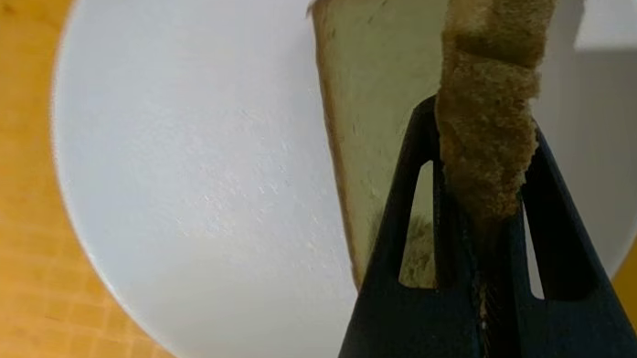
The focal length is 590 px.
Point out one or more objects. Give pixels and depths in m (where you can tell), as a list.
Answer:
- round white plate (192,116): 0.206 m
- pale green squarish bread slice (383,77)

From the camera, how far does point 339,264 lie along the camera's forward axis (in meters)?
0.197

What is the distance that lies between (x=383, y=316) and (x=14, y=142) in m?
0.188

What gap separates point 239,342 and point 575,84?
13.4 cm

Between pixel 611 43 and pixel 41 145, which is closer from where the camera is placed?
pixel 611 43

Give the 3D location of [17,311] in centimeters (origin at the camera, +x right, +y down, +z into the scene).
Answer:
(-10.2, 4.5, 22.3)

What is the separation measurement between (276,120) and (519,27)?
14.0cm

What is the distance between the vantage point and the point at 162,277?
201 millimetres

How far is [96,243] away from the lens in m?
0.201

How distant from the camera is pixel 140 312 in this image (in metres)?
0.198

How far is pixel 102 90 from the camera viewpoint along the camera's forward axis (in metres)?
0.206

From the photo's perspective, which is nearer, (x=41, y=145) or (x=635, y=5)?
(x=635, y=5)

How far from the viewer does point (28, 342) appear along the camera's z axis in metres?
0.222

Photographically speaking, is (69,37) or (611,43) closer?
(611,43)

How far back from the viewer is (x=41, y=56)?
22.6cm

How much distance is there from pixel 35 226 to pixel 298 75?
0.349 ft

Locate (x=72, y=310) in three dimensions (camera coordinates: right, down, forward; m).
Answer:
(-0.083, 0.044, 0.221)

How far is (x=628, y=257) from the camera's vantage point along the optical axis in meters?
0.191
